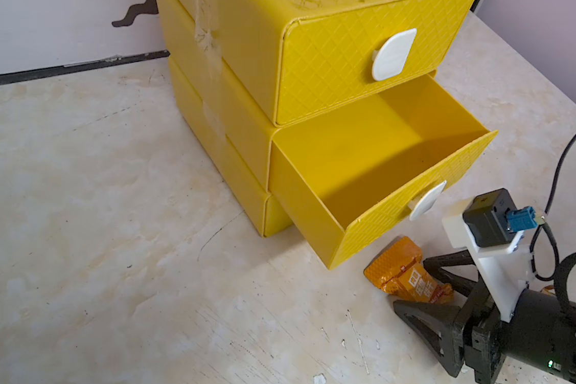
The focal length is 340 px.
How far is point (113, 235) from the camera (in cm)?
33.1
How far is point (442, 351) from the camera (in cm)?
31.5
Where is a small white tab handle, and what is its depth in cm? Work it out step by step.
Location: (420, 204)
Endpoints: (410, 212), (445, 185)
Size in the image = sqrt((445 - 410)^2 + (212 - 185)^2) = 44 px
Actual size: about 3.7 cm
Distance from the camera = focal length * actual size / size in the image = 340 * 3.7 / 44 = 28.6 cm
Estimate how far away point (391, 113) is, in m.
0.38
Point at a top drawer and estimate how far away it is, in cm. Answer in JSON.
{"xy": [297, 0], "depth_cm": 19.8}
